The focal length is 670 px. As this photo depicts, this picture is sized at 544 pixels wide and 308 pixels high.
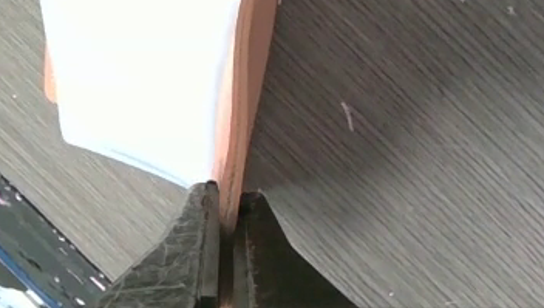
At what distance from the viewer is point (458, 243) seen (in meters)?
0.203

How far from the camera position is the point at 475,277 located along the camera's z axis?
208mm

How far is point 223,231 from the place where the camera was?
117 mm

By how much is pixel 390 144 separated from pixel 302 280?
0.107 meters

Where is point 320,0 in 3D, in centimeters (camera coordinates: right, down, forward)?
(1.3, -4.1, 17.7)

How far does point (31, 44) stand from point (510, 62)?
0.172 metres

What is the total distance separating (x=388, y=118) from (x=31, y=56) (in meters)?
0.142

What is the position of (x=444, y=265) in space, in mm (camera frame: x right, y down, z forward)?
(53, 34, 211)

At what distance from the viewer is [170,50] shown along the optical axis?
0.593 ft

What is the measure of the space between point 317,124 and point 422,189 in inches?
1.42

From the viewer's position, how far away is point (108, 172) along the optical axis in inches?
10.67

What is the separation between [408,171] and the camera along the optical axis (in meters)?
0.196

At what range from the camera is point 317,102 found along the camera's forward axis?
0.198 m

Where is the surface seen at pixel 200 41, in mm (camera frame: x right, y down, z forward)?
(-19, -30, 175)

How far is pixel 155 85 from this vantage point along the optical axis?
0.193 metres

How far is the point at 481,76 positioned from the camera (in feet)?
0.551

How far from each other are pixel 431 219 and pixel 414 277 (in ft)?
0.090
